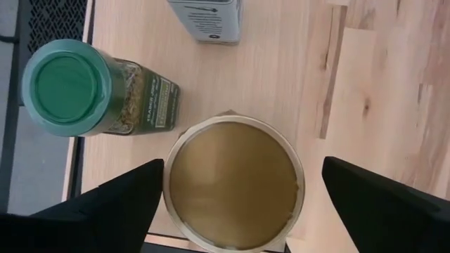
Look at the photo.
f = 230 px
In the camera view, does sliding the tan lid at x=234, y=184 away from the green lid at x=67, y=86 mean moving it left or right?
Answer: right
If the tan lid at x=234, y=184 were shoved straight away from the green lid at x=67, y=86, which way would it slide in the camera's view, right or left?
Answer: right
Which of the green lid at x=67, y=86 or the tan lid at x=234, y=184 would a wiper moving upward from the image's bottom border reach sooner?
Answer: the tan lid
